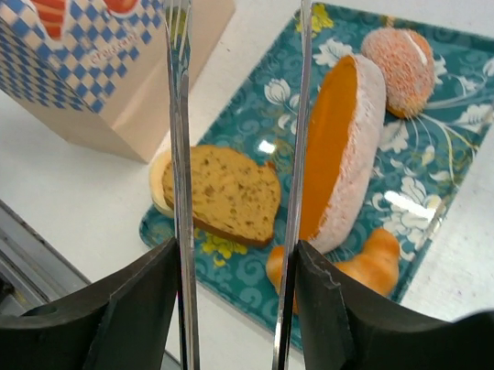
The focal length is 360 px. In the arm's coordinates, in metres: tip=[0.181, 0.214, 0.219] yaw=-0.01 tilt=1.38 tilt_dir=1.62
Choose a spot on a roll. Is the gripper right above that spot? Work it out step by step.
Roll: at (338, 157)
Spot straight below the gripper: (303, 328)
Error right in the picture ≈ 0.047 m
Error up in the picture ≈ 0.123 m
Picture right, in the arm's axes = (cos(yaw), sin(yaw)) = (cos(-0.01), sin(-0.01)) = (1.000, -0.010)
Picture up, in the arm's axes = (-sin(yaw), cos(yaw)) = (0.010, 1.000)
Move = error right × picture right + error up × picture up = 0.047 × (1.000, -0.010) + 0.123 × (0.010, 1.000) = (0.048, 0.123) m
Target = tip + move = (0.181, 0.214) + (0.048, 0.123) = (0.229, 0.337) m
Length of the move = √(0.048² + 0.123²) = 0.132 m
Lined up (within 0.02 m)? 0.132 ≥ 0.02, so no
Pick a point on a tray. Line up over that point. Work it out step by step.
Tray: at (471, 121)
Spot straight below the gripper: (303, 328)
Error right in the picture ≈ 0.182 m
Error up in the picture ≈ 0.191 m
Picture right, in the arm's axes = (cos(yaw), sin(yaw)) = (cos(-0.01), sin(-0.01)) = (1.000, -0.010)
Picture up, in the arm's axes = (-sin(yaw), cos(yaw)) = (0.010, 1.000)
Move = error right × picture right + error up × picture up = 0.182 × (1.000, -0.010) + 0.191 × (0.010, 1.000) = (0.184, 0.189) m
Target = tip + move = (0.181, 0.214) + (0.184, 0.189) = (0.365, 0.403) m
Length of the move = √(0.184² + 0.189²) = 0.264 m
Lined up before moving (within 0.02 m)? 0.264 ≥ 0.02, so no
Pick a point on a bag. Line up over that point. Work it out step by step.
Bag: at (96, 57)
Spot straight below the gripper: (303, 328)
Error right in the picture ≈ -0.163 m
Error up in the picture ≈ 0.228 m
Picture right, in the arm's axes = (cos(yaw), sin(yaw)) = (cos(-0.01), sin(-0.01)) = (1.000, -0.010)
Picture up, in the arm's axes = (-sin(yaw), cos(yaw)) = (0.010, 1.000)
Move = error right × picture right + error up × picture up = -0.163 × (1.000, -0.010) + 0.228 × (0.010, 1.000) = (-0.161, 0.230) m
Target = tip + move = (0.181, 0.214) + (-0.161, 0.230) = (0.020, 0.444) m
Length of the move = √((-0.161)² + 0.230²) = 0.281 m
Lined up before moving (within 0.02 m)? 0.281 ≥ 0.02, so no
